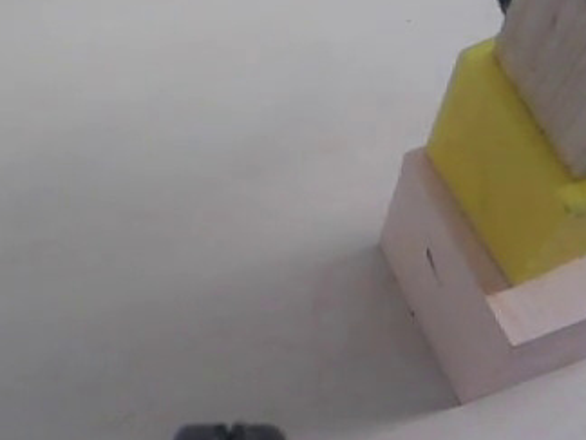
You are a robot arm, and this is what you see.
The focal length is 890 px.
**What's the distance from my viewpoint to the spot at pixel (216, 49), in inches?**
The distance from the camera to the spot at pixel (216, 49) is 17.8 inches.

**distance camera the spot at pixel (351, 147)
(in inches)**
The distance from the camera to the spot at pixel (351, 147) is 16.8 inches.

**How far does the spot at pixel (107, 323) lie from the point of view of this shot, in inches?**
From the lens, the spot at pixel (107, 323) is about 15.0 inches away.

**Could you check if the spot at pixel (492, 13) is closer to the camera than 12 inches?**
No.

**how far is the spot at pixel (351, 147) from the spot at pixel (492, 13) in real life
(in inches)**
The 3D distance between the spot at pixel (492, 13) and the spot at pixel (351, 147) comes to 4.3 inches.

